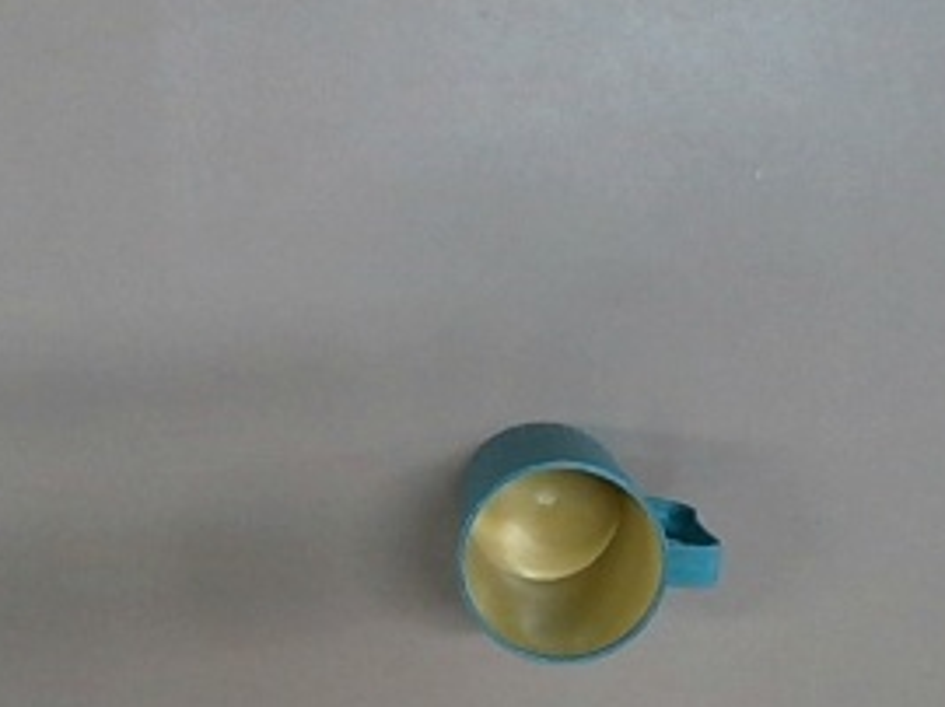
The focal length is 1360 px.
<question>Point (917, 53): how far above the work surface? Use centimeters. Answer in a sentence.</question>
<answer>Measured up from the work surface, point (917, 53) is at 0.0 centimeters.</answer>
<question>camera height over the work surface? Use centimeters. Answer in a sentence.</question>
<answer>The camera is 60.1 centimeters above the work surface.</answer>
